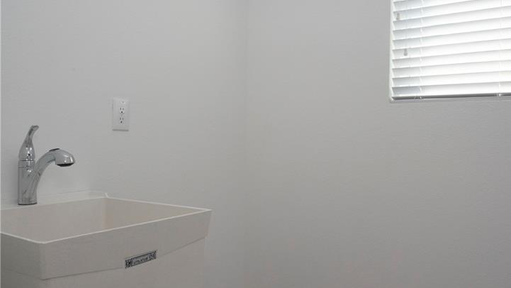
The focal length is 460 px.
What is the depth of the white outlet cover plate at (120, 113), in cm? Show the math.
Opposite edges: (120, 98), (120, 131)
Actual size: about 11.6 cm
Size in the image = 131 - 98 = 33 px
Depth = focal length * actual size / size in the image = 460 * 11.6 / 33 = 161.7 cm
